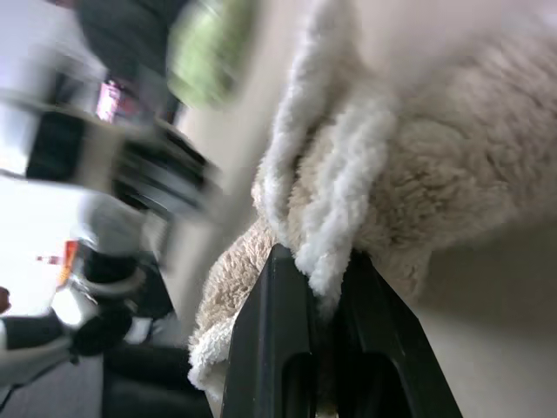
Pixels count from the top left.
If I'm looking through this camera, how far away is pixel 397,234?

That's 7.2 centimeters.

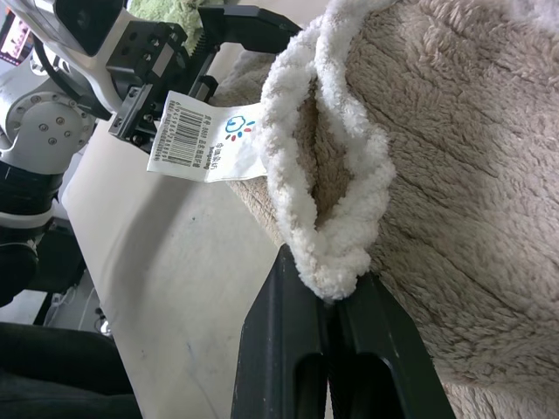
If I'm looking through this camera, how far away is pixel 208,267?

That's 24.0 centimeters.

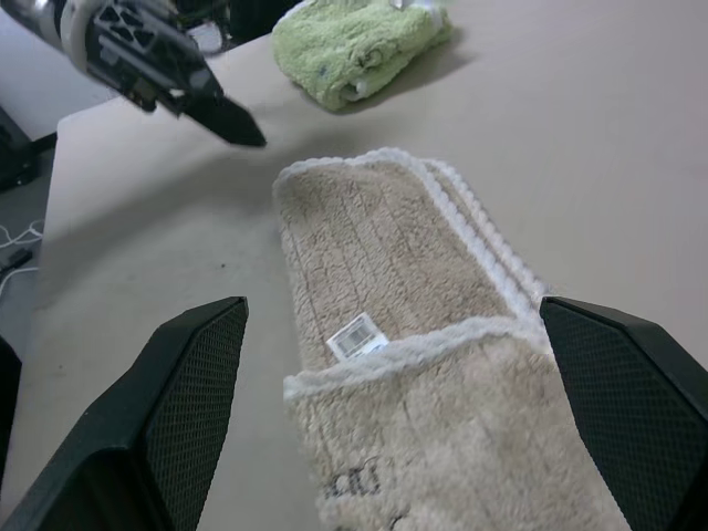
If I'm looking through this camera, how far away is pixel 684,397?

That's 6.0 centimeters.

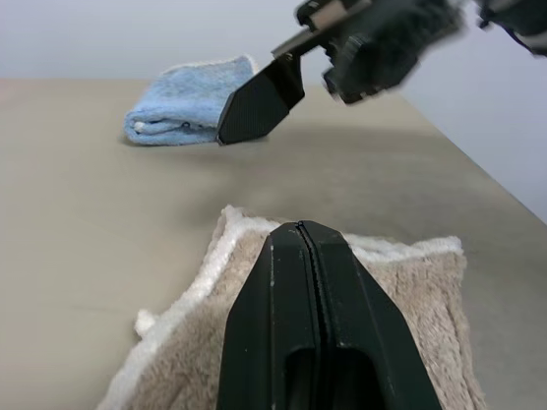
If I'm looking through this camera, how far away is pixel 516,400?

That's 16.4 centimeters.

